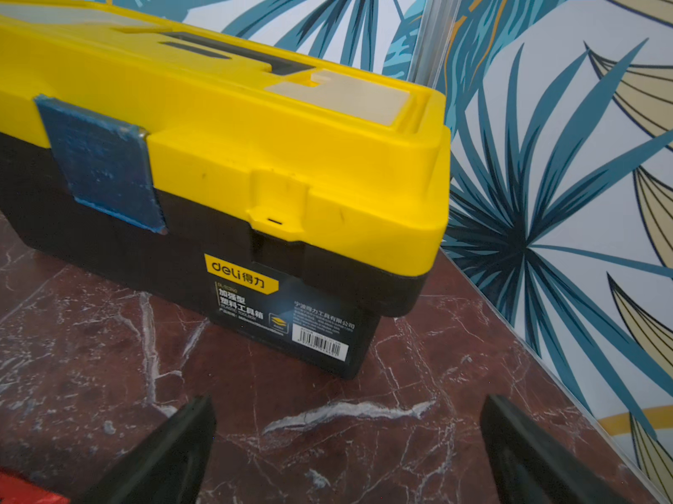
The spot at (80,123) is at a depth of 14cm.
Out of the spot at (591,300) and the spot at (239,440), the one further from the camera is the spot at (591,300).
Measured from the camera, the closer of the spot at (467,405) and the spot at (542,332) is the spot at (467,405).
Of the spot at (602,57) and the spot at (523,92), the more remote from the camera is the spot at (523,92).
